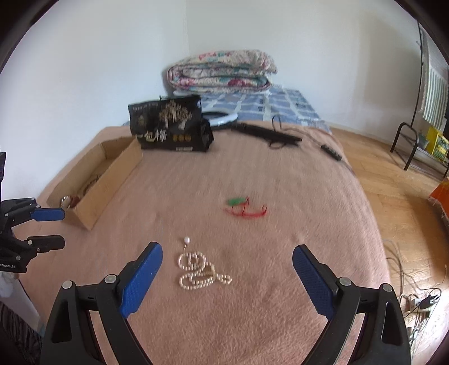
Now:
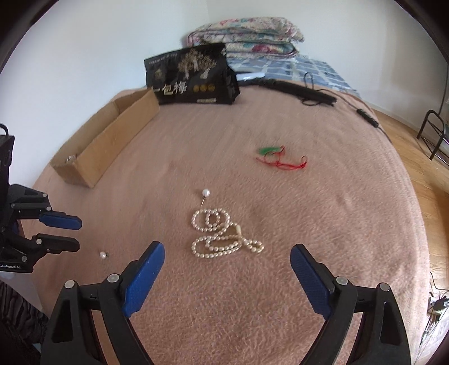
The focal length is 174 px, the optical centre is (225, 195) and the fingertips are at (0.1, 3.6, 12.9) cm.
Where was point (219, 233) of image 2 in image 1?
[199, 271]
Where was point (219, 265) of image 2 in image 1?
[200, 293]
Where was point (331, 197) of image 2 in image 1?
[286, 237]
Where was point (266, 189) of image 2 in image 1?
[232, 236]
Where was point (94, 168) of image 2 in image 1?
[91, 214]
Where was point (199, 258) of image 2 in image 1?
[185, 289]
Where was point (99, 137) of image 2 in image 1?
[94, 188]
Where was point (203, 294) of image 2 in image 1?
[190, 314]
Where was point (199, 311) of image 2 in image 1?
[188, 326]
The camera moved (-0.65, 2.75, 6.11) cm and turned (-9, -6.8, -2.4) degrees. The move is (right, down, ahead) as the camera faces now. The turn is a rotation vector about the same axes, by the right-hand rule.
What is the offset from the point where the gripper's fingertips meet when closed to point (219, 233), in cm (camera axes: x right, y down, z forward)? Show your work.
Same point in image 1: (199, 271)
Lens distortion: small
Without the rotation = (199, 271) rotated by (9, 6.8, 2.4) degrees = (218, 239)
Parallax in y = 239 - 233 = 6 px, too small to triangulate
Depth by eye ≈ 16.5 cm
Right of the camera = (x - centre x) × depth / focal length = (219 - 225) × 16.5 / 174 = -0.6 cm
Down from the camera = (y - centre y) × depth / focal length = (233 - 195) × 16.5 / 174 = 3.6 cm
Offset = (right, down, depth) - fingertips = (-0.6, 3.6, 16.5) - (0.1, 3.6, 12.9) = (-0.7, 0.0, 3.6) cm
Between the fingers? no
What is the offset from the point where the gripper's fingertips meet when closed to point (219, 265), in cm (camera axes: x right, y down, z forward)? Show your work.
Same point in image 1: (200, 293)
Lens distortion: too large to triangulate
Depth by eye ≈ 14.6 cm
Right of the camera ≈ -0.5 cm
Down from the camera ≈ 6.3 cm
Offset = (right, down, depth) - fingertips = (-0.5, 6.3, 14.6) - (0.1, 3.6, 12.9) = (-0.6, 2.7, 1.7) cm
Between the fingers? no
